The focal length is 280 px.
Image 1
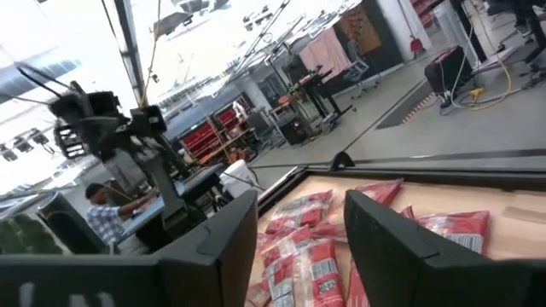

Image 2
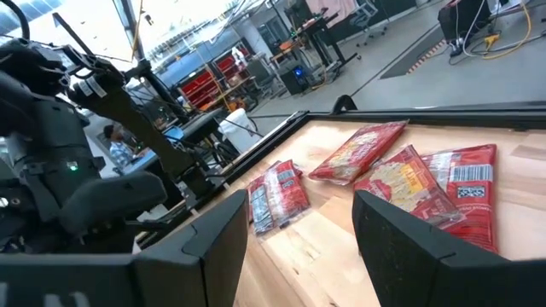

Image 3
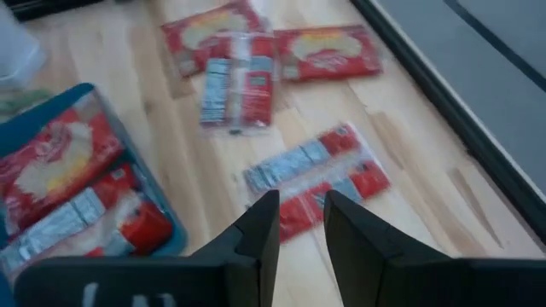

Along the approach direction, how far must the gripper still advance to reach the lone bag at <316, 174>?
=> 22.6 cm
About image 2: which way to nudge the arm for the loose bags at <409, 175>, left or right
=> Right
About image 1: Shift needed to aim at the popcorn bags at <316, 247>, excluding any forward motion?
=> Right: 5.0 cm, down: 22.9 cm
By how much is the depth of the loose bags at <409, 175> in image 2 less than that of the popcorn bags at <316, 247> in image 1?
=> 9.5 cm
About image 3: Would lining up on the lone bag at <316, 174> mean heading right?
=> Yes
